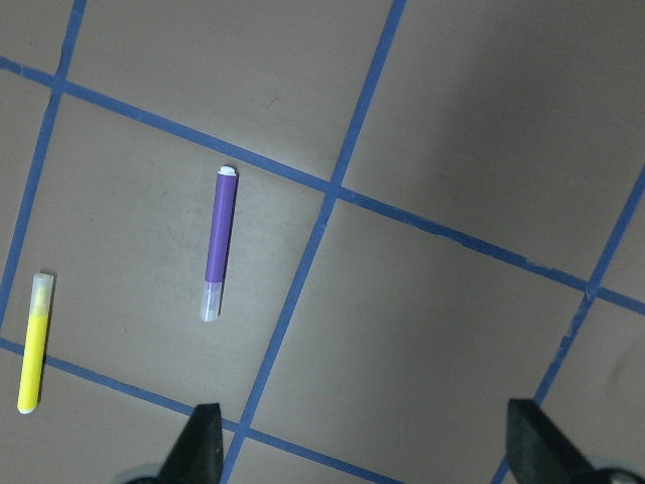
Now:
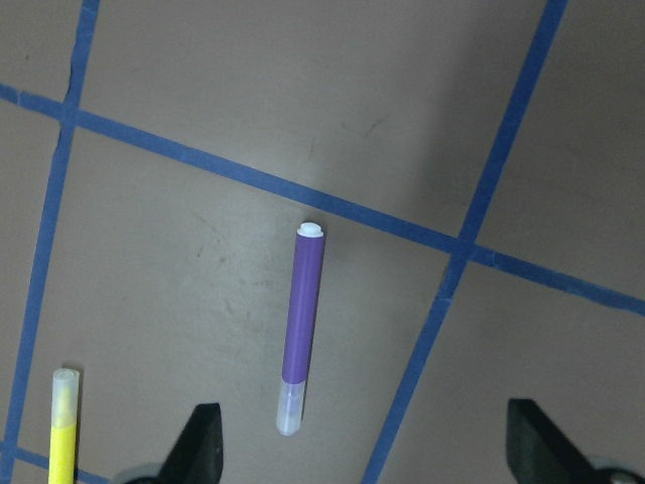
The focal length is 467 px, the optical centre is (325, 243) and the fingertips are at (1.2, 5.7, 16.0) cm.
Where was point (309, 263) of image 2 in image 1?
[225, 193]
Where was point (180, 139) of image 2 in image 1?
[138, 105]
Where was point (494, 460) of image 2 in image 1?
[356, 345]
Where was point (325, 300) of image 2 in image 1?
[238, 225]
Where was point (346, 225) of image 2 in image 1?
[252, 170]
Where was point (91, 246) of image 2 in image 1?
[68, 180]
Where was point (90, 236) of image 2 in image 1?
[68, 173]
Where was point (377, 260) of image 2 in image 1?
[274, 196]
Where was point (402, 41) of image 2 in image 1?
[292, 45]
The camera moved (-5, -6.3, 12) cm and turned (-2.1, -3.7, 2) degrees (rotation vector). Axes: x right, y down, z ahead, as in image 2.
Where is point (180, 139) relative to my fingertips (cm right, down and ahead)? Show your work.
Same point in image 1: (138, 105)
Lens distortion: small
Without the rotation = (138, 105) rotated by (2.1, 3.7, -2) degrees = (165, 96)
Disparity in y = 96 - 139 = -43 px
Pixels from centre = 96 - 243 = -147 px
Depth = (focal length * move down - pixels from centre * move ahead) / disparity = (467 * (-6.3) - (-147) * 12) / (-43) = (-2942.1 - (-1764)) / (-43) = -1178.1 / (-43) = 27.4 cm
Right of the camera = (x - centre x) * depth / focal length = (180 - 325) * 27.4 / 467 = -8.5 cm
Down from the camera = (y - centre y) * depth / focal length = (139 - 243) * 27.4 / 467 = -6.1 cm
From the fingertips = (right, down, depth) - fingertips = (-8.5, -6.1, 27.4) - (1.2, 5.7, 16.0) = (-9.7, -11.8, 11.4) cm
Between the fingers? no
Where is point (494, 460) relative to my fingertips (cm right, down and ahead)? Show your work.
Same point in image 1: (356, 345)
Lens distortion: small
Without the rotation = (356, 345) rotated by (2.1, 3.7, -2) degrees = (389, 326)
Disparity in y = 326 - 460 = -134 px
Pixels from centre = 326 - 243 = 83 px
Depth = (focal length * move down - pixels from centre * move ahead) / disparity = (467 * (-6.3) - 83 * 12) / (-134) = (-2942.1 - 996) / (-134) = -3938.1 / (-134) = 29.4 cm
Right of the camera = (x - centre x) * depth / focal length = (494 - 325) * 29.4 / 467 = 10.6 cm
Down from the camera = (y - centre y) * depth / focal length = (460 - 243) * 29.4 / 467 = 13.7 cm
From the fingertips = (right, down, depth) - fingertips = (10.6, 13.7, 29.4) - (1.2, 5.7, 16.0) = (9.4, 8.0, 13.4) cm
Between the fingers? no
